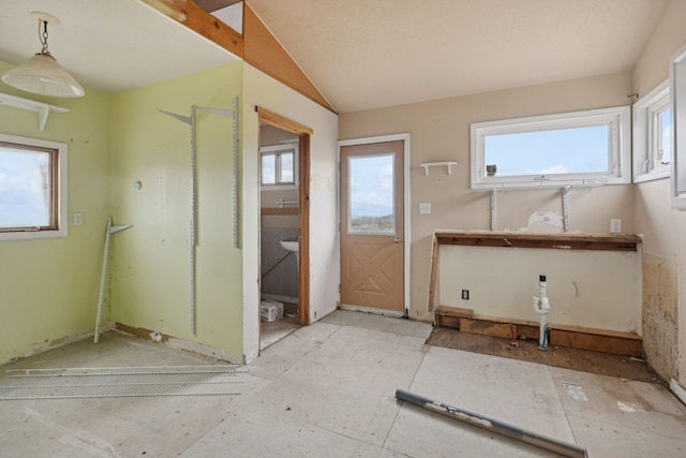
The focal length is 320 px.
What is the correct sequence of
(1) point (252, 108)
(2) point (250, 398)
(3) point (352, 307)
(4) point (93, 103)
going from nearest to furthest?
(2) point (250, 398) < (1) point (252, 108) < (4) point (93, 103) < (3) point (352, 307)

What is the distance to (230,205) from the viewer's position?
2592 mm

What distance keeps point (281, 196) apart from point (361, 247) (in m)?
1.40

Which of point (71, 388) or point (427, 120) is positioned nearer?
point (71, 388)

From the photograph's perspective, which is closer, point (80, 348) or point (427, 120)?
point (80, 348)

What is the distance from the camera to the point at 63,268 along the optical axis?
2.96 meters

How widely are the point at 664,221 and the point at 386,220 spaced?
2.40 meters

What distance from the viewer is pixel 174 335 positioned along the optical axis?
292cm

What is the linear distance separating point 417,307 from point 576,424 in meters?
1.95

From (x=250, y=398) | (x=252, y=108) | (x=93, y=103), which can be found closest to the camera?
(x=250, y=398)

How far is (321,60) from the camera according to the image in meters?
3.17

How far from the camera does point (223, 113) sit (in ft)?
8.43

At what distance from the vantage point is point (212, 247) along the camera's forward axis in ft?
8.81

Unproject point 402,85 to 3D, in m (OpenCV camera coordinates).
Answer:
(0.64, -1.55, 3.43)

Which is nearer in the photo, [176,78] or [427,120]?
[176,78]

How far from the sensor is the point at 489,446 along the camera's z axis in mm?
1677

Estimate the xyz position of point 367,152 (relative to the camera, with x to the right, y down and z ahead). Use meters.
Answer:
(0.30, -0.95, 3.94)

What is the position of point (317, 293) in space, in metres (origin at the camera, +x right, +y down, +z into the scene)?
(-0.29, 0.75, 3.67)

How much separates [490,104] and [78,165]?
13.7ft

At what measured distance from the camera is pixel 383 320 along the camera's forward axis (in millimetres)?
3717

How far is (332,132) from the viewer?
3951mm

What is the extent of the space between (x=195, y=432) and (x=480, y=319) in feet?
8.99

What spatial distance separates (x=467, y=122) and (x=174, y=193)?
10.1 feet
